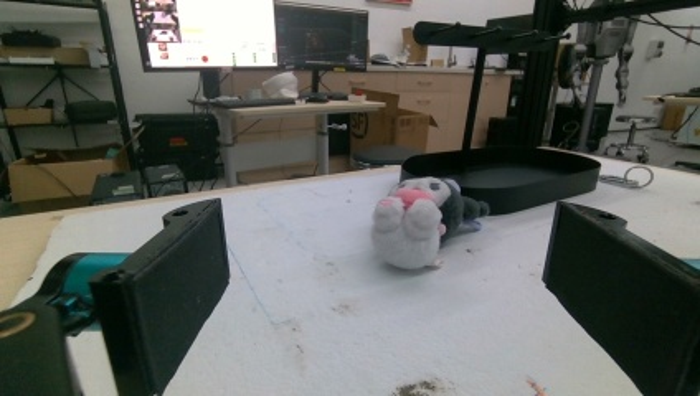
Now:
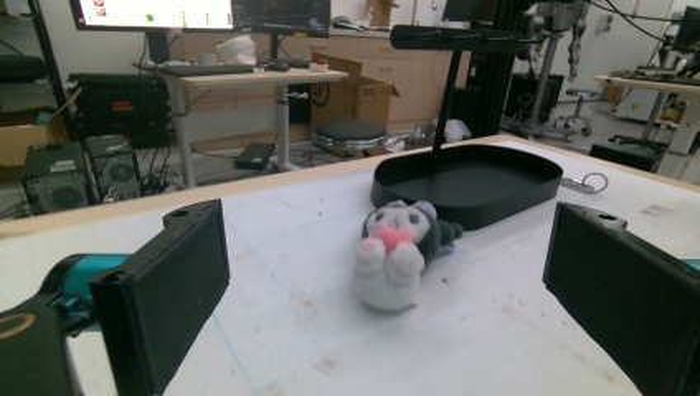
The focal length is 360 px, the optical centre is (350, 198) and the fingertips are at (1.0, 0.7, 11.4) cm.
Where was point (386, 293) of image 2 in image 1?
[404, 247]
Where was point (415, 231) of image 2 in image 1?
[435, 195]
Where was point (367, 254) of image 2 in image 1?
[385, 209]
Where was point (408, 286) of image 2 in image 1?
[426, 240]
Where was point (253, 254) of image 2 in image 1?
[282, 228]
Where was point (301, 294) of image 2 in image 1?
[324, 257]
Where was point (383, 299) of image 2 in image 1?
[402, 253]
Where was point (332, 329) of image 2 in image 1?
[352, 282]
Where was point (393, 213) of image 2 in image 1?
[415, 182]
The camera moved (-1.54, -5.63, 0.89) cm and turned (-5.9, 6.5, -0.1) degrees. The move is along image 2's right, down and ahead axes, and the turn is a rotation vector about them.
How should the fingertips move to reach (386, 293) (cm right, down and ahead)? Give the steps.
Same point in image 1: (404, 247)
Lens distortion: small
With the camera's turn undone = (404, 247) rotated by (5.9, -6.5, 0.1) degrees = (362, 209)
Shift in y = 209 − 293 = -84 px
Pixels from centre = 209 − 198 = 11 px
Depth = (focal length × move down − pixels from centre × move ahead) ÷ shift = (360 × (-5.63) − 11 × 0.89) ÷ (-84) = (-2026.8 − 9.79) ÷ (-84) = -2036.59 ÷ (-84) = 24.2 cm
Right of the camera = (x − centre x) × depth ÷ focal length = (386 − 350) × 24.2 ÷ 360 = 2.4 cm
Down from the camera = (y − centre y) × depth ÷ focal length = (293 − 198) × 24.2 ÷ 360 = 6.4 cm
From the fingertips = (right, down, depth) − fingertips = (2.4, 6.4, 24.2) − (1.0, 0.7, 11.4) = (1.4, 5.7, 12.8) cm
Between the fingers? no
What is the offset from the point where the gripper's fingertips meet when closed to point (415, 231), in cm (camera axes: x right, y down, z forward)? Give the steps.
Same point in image 1: (435, 195)
Lens distortion: small
With the camera's turn undone = (435, 195) rotated by (5.9, -6.5, 0.1) degrees = (393, 158)
Shift in y = 158 − 231 = -73 px
Pixels from centre = 158 − 198 = -40 px
Depth = (focal length × move down − pixels from centre × move ahead) ÷ shift = (360 × (-5.63) − (-40) × 0.89) ÷ (-73) = (-2026.8 − (-35.6)) ÷ (-73) = -1991.2 ÷ (-73) = 27.3 cm
Right of the camera = (x − centre x) × depth ÷ focal length = (415 − 350) × 27.3 ÷ 360 = 4.9 cm
Down from the camera = (y − centre y) × depth ÷ focal length = (231 − 198) × 27.3 ÷ 360 = 2.5 cm
From the fingertips = (right, down, depth) − fingertips = (4.9, 2.5, 27.3) − (1.0, 0.7, 11.4) = (3.9, 1.8, 15.9) cm
Between the fingers? no
